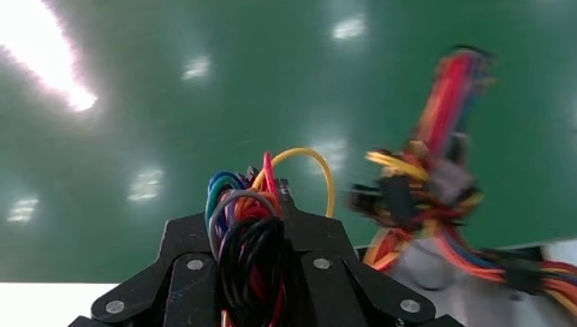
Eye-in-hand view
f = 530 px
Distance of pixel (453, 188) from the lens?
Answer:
Looks like 305 millimetres.
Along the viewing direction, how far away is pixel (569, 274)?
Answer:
Estimated at 297 millimetres.
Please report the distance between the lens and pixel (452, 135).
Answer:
Approximately 302 millimetres.
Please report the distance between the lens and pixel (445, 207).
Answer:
About 309 millimetres.
